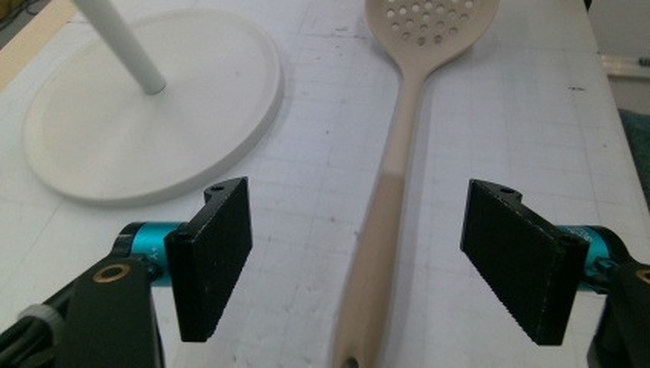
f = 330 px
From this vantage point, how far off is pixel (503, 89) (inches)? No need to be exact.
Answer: The camera is 10 inches from pixel (503, 89).
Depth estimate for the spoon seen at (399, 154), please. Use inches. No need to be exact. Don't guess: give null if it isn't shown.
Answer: Maybe 9 inches.
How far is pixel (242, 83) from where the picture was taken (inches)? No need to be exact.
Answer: I'd estimate 10 inches.
